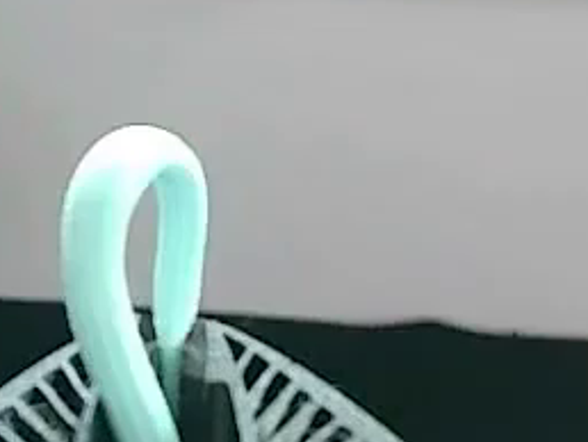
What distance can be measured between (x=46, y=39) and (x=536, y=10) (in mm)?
198

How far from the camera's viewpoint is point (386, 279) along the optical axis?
513 millimetres

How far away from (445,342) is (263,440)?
502mm

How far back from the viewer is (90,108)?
434 mm

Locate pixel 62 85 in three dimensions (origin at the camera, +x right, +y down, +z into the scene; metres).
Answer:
(-0.097, -0.057, 0.426)

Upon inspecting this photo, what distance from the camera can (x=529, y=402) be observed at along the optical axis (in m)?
0.570

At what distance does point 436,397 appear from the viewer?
0.569 meters

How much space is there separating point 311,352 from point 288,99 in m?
0.195

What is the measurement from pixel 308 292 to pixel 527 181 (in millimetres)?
118

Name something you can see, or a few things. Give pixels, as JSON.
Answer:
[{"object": "mint-green loop strap", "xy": [140, 213]}]

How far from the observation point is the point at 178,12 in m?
0.408

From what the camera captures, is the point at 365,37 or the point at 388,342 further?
the point at 388,342

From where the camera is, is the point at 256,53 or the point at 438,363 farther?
the point at 438,363

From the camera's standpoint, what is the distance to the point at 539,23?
0.426 m

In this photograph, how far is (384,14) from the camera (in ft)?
1.364

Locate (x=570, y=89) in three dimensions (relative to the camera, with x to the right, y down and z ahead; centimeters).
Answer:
(11.7, -5.6, 44.8)

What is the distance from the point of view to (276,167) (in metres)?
0.463
